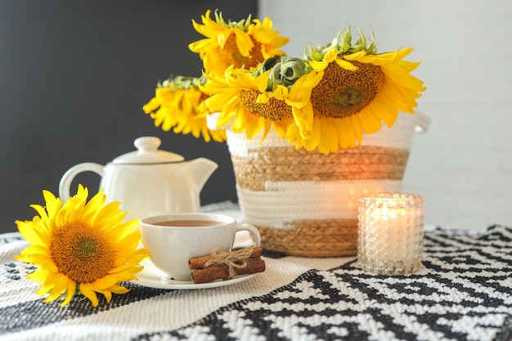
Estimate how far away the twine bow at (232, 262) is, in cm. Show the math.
Edge pixels: (204, 264), (251, 256)
Real size ≈ 5.9 cm
Apparent size = √((251 − 204)² + (264 − 256)²) = 48 px
Focal length ≈ 530 px
Distance from the camera = focal length × real size ÷ apparent size = 530 × 5.9 ÷ 48 = 65.1 cm
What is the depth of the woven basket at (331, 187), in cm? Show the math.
Edge pixels: (227, 132), (426, 130)
Real size ≈ 31.7 cm
Apparent size = √((426 − 227)² + (132 − 130)²) = 199 px
Distance from the camera = focal length × real size ÷ apparent size = 530 × 31.7 ÷ 199 = 84.4 cm
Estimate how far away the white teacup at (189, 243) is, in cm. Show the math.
Edge pixels: (143, 246), (260, 237)
Real size ≈ 14.4 cm
Apparent size = √((260 − 143)² + (246 − 237)²) = 117 px
Distance from the camera = focal length × real size ÷ apparent size = 530 × 14.4 ÷ 117 = 65.2 cm
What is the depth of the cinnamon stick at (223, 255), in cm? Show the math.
Edge pixels: (188, 264), (261, 250)
Real size ≈ 8.9 cm
Apparent size = √((261 − 188)² + (264 − 250)²) = 74 px
Distance from the camera = focal length × real size ÷ apparent size = 530 × 8.9 ÷ 74 = 63.7 cm
